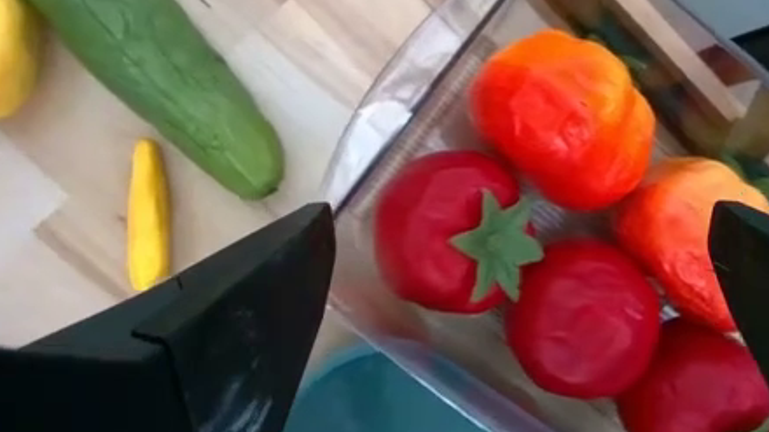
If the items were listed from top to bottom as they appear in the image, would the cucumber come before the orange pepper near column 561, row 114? Yes
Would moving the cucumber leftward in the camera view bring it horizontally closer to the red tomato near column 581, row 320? No
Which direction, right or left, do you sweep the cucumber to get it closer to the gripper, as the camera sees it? Right
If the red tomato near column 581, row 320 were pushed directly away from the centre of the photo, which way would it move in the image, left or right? Right
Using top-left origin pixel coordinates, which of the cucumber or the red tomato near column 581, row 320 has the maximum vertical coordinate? The red tomato
